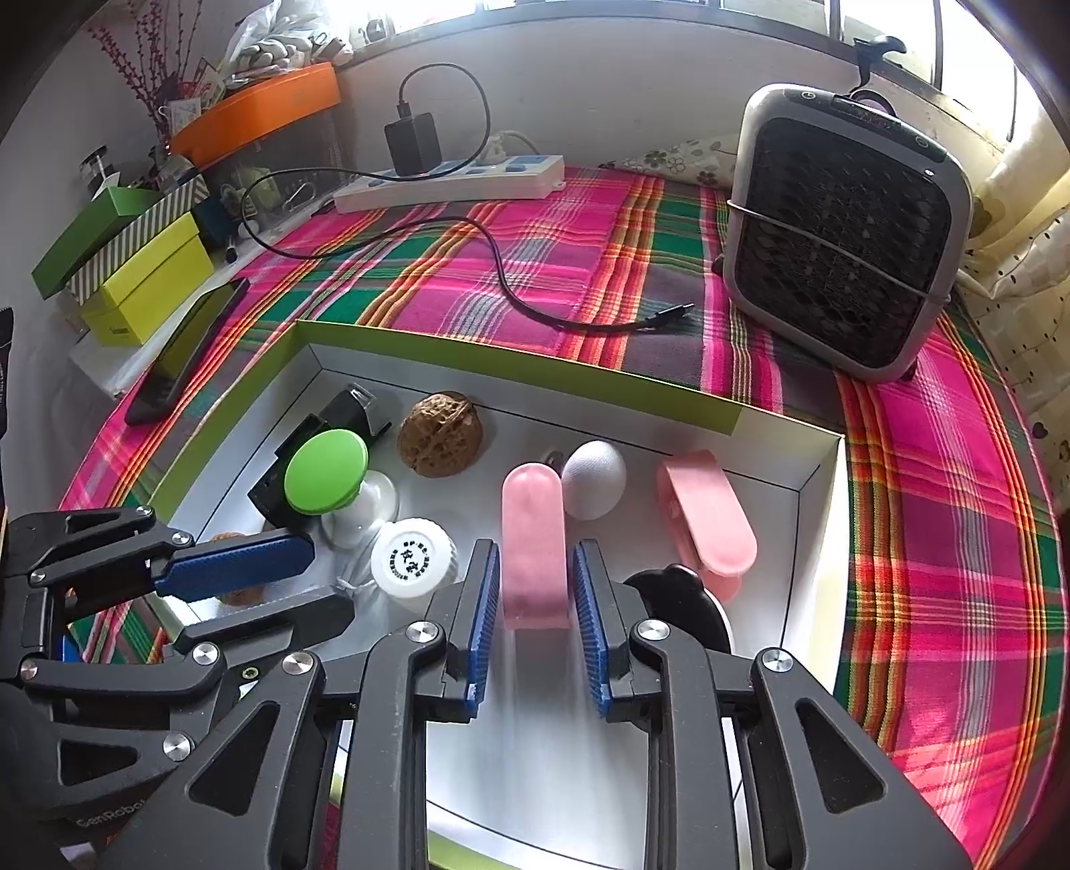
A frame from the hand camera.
To reach the grey portable heater, the pink case near (533, 506) would have to move horizontally in the image, toward the right.
compared to the grey portable heater, the white power strip is more to the left in this shot.
the depth move for the white power strip to reach the grey portable heater, relative to the camera, is closer
versus the white power strip, the pink case near (533, 506) in camera depth: closer
Toward the pink case near (533, 506), the grey portable heater must move in the image in this vertical direction: down.
Considering only the image's vertical axis, the way the pink case near (533, 506) lies from the white power strip is down.
